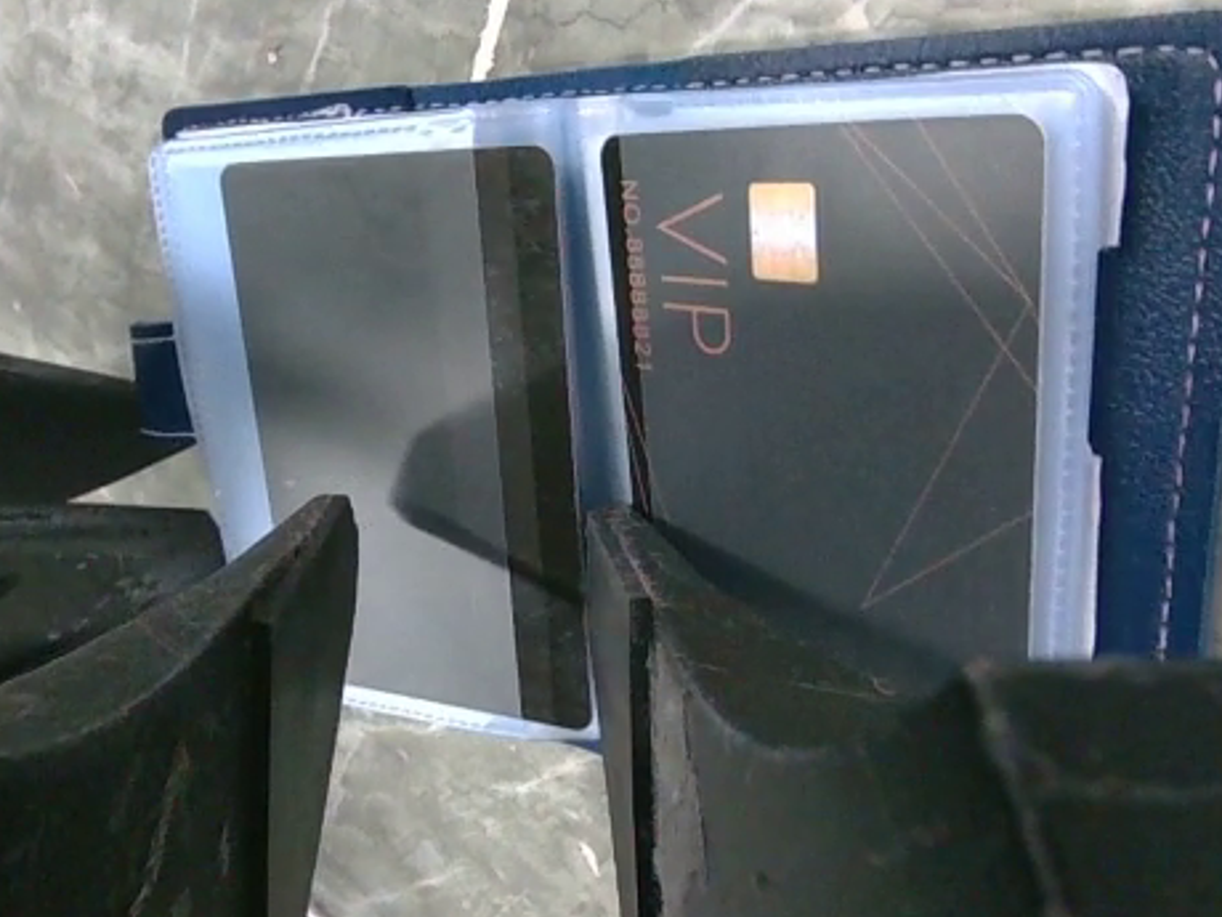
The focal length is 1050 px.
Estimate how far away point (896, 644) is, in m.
0.121
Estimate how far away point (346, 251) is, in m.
0.150
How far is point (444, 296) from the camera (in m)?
0.144
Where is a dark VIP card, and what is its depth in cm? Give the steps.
Position in the image: (830, 283)
Edges: (823, 126), (823, 602)
Apparent span = 602 - 126 = 476 px
True span ≈ 5.5 cm
Distance from the camera = focal length * true span / apparent span = 1050 * 5.5 / 476 = 12.1 cm
